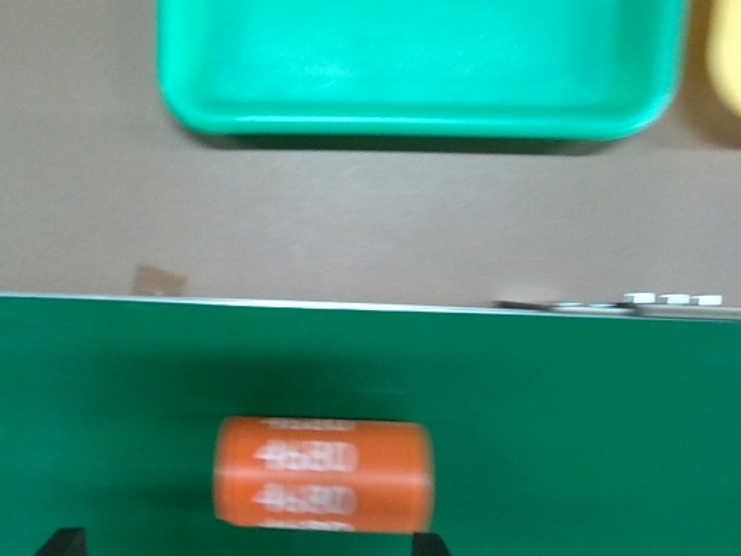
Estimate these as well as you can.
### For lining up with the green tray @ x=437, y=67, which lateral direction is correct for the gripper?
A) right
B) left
A

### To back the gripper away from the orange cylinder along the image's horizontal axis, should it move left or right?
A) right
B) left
B

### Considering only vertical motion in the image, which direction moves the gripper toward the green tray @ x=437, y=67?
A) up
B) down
A

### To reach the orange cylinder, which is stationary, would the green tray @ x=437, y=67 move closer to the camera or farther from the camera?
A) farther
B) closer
B

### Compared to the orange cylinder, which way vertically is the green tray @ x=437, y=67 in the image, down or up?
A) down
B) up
B

